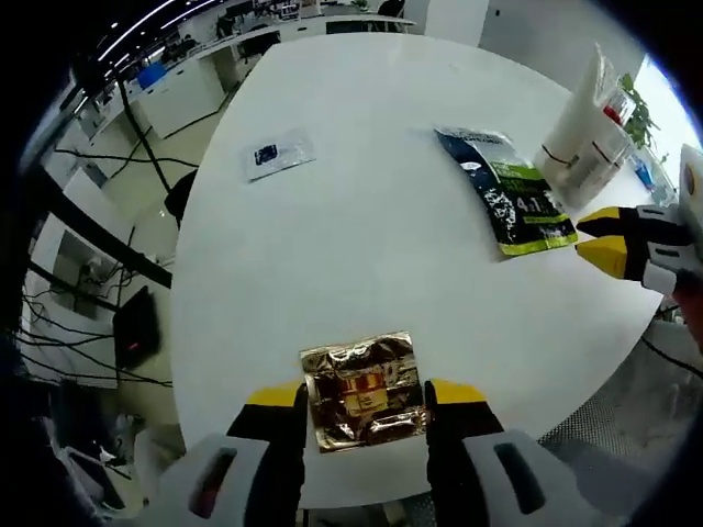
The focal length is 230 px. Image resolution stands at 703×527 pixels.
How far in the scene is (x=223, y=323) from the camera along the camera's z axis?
0.134 metres

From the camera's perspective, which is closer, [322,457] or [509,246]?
[322,457]

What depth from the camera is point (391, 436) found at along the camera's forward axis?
0.362ft

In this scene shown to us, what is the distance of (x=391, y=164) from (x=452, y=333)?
0.143m

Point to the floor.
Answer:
[163,382]

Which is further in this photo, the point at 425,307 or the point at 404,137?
the point at 404,137

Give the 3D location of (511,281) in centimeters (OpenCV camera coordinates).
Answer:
(10.8, 0.3, 14.3)

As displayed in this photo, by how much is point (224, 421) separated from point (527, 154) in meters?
0.388

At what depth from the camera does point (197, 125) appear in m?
1.499

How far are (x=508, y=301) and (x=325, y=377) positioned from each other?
0.426 feet

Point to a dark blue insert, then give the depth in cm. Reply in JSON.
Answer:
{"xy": [267, 155], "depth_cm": 18.9}

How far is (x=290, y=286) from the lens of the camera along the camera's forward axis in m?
0.143

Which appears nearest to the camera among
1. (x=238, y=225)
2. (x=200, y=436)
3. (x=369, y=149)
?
(x=200, y=436)

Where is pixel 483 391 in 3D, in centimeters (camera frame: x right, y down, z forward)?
(7.6, 7.1, 11.8)

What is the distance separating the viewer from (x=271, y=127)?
0.685ft

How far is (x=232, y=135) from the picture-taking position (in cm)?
21.0

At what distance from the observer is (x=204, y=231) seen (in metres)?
0.160

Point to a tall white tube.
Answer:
(577, 121)

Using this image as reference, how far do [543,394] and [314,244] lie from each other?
0.198 metres

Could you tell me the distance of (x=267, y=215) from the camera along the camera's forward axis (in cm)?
16.2

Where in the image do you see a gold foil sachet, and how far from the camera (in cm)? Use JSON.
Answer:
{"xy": [364, 391], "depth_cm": 12.0}
